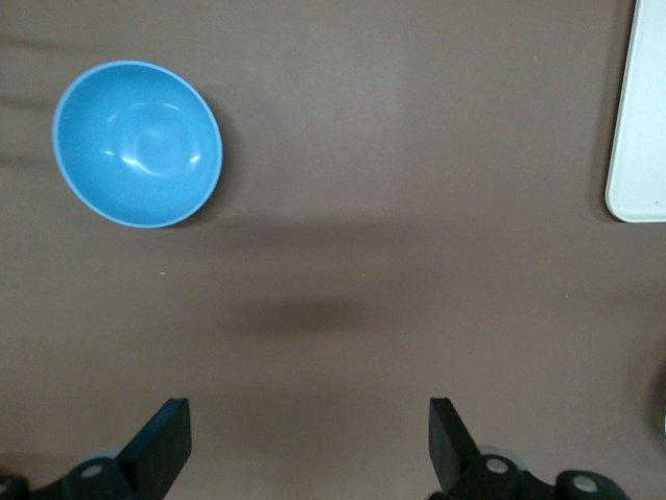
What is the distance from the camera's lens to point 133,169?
1.228 ft

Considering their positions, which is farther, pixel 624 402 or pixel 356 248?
pixel 624 402

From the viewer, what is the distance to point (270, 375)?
17.64 inches

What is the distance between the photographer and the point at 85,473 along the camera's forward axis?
102 mm

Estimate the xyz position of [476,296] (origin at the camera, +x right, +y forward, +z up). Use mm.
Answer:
(158, 442, -52)

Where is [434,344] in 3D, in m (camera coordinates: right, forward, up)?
(0.114, 0.452, -0.107)

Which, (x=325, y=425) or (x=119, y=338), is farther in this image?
(x=325, y=425)

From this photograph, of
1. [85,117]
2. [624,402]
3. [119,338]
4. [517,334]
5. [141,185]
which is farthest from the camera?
[624,402]

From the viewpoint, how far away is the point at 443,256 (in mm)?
428

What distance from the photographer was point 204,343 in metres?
0.43

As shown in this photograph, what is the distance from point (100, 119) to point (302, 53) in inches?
7.32

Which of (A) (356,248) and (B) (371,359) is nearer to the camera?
(A) (356,248)

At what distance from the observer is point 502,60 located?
1.264 feet

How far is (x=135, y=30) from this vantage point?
36.0 centimetres

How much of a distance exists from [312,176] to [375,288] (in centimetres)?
13.5

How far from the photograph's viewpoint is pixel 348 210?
0.41 meters

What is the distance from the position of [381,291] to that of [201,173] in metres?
0.22

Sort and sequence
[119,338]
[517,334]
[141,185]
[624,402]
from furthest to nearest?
[624,402] > [517,334] > [119,338] > [141,185]

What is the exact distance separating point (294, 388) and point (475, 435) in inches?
9.03

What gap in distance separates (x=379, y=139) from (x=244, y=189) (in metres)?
0.14

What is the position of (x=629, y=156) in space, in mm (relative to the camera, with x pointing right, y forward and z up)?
(308, 414, 98)

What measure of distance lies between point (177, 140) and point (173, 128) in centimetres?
1.1

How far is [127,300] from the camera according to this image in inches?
16.45
